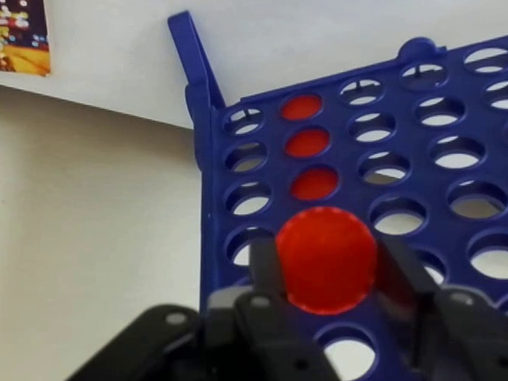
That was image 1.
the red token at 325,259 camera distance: 0.16 metres
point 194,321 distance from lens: 0.12 metres
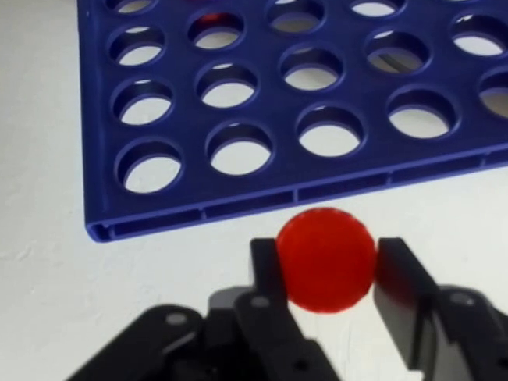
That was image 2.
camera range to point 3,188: 0.32 metres
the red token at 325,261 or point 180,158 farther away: point 180,158
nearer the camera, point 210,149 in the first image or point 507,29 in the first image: point 210,149 in the first image
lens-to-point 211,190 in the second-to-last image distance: 0.30 metres
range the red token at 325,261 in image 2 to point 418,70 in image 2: 0.10 metres
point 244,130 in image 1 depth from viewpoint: 0.33 metres
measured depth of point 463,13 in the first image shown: 0.36 metres
